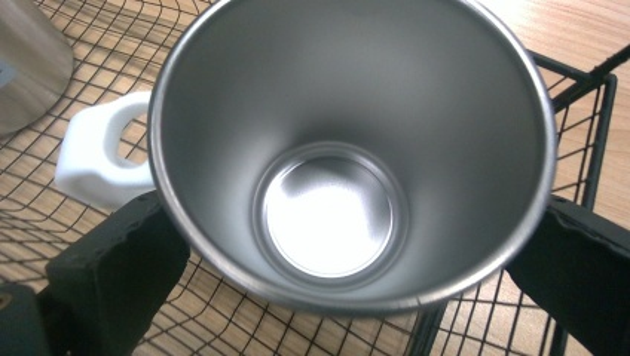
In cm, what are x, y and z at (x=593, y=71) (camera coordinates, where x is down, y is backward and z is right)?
(-3.6, -10.7, 9.4)

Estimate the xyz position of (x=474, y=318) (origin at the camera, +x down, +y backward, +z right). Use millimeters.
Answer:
(66, -151, 76)

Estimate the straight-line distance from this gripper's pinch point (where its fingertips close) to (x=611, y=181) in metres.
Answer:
0.17

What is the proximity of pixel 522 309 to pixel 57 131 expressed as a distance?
261mm

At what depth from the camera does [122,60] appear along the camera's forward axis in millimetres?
197

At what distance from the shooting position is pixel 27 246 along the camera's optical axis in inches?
6.20

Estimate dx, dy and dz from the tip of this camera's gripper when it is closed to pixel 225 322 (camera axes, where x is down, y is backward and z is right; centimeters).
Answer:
(5.9, -3.7, -5.0)

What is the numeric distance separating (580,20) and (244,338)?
28.5cm

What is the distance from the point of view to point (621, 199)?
0.17 m

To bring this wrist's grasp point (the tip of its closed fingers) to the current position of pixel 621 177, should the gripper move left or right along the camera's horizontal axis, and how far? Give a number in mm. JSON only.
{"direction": "right", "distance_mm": 161}

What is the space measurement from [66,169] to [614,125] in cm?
26.3

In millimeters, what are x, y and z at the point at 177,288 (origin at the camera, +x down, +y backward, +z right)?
(52, -153, -65)

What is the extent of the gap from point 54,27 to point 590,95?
31.8cm

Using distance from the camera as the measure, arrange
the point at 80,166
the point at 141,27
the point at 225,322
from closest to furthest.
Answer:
the point at 80,166 < the point at 225,322 < the point at 141,27

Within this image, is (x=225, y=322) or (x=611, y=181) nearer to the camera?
(x=225, y=322)

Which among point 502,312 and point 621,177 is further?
point 621,177

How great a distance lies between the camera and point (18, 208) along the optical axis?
165 mm

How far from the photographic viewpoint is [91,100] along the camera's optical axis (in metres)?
0.19

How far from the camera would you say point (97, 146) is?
7.9cm

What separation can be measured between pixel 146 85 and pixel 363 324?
0.588 ft

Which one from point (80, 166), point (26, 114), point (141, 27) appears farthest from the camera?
point (141, 27)

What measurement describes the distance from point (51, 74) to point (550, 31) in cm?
30.6

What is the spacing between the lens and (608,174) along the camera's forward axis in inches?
6.99

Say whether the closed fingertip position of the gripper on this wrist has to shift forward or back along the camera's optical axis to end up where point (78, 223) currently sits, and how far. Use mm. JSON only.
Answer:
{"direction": "forward", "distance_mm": 50}

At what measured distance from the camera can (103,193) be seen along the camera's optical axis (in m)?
0.08

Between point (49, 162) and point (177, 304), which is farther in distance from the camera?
point (49, 162)

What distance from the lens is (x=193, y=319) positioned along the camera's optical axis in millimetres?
149
